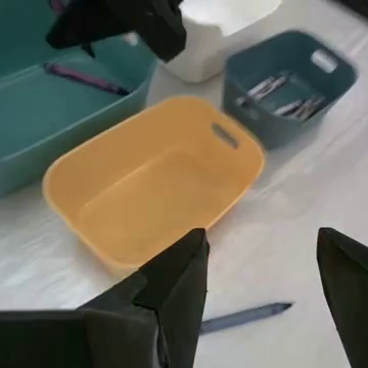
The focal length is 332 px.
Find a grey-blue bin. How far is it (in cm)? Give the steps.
Position in the image: (289, 72)
Edges: (248, 47), (317, 116)
Span in the image = √((317 - 248)² + (116 - 47)²) = 98 px
Real span ≈ 12.3 cm
Distance = focal length · real span / span in the image = 332 · 12.3 / 98 = 41.7 cm
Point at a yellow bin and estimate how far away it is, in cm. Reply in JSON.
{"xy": [154, 178], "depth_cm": 31.2}
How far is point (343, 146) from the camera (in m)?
0.416
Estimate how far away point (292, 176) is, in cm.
36.9
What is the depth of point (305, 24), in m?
0.546
